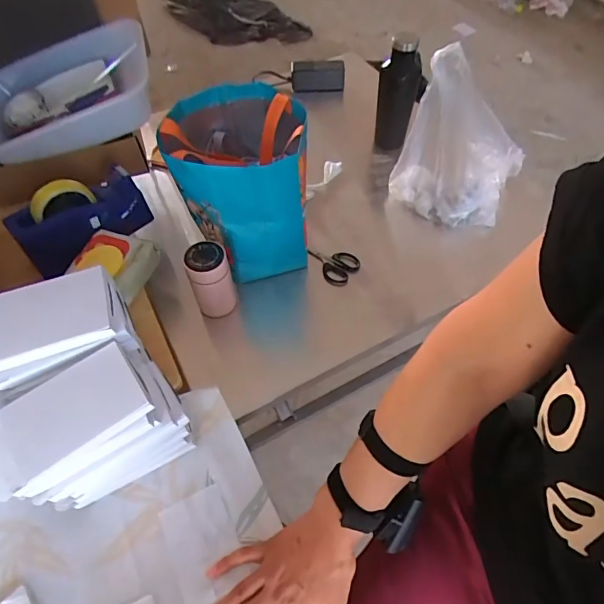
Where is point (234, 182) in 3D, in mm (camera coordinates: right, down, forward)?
(-93, -165, 608)

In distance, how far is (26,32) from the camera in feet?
3.302

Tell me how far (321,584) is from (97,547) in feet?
0.864

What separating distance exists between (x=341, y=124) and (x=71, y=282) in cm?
86.8

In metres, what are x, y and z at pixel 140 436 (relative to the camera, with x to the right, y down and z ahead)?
(-0.169, 0.141, 0.460)

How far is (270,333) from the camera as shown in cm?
84.0

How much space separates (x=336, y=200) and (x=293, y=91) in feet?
1.488

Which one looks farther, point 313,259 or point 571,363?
point 313,259

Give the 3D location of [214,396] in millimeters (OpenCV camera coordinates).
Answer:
(-120, 131, 608)

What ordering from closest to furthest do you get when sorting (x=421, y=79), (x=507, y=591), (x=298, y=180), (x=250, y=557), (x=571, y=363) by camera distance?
(x=571, y=363), (x=507, y=591), (x=250, y=557), (x=298, y=180), (x=421, y=79)

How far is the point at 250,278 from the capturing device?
0.782 m

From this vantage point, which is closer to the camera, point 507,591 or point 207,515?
point 507,591

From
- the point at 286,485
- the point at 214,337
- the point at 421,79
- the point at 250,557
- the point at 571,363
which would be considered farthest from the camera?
the point at 286,485

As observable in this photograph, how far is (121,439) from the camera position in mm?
448

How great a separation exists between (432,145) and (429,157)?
2.6 centimetres

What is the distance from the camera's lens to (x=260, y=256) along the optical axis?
2.443 feet

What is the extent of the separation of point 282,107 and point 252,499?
55.1cm

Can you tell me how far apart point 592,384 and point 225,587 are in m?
0.433

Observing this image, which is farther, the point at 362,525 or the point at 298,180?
the point at 298,180

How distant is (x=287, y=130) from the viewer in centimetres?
71.3

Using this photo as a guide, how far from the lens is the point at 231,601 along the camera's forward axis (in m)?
0.463

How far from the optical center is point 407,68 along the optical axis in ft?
2.880

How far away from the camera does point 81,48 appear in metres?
0.941
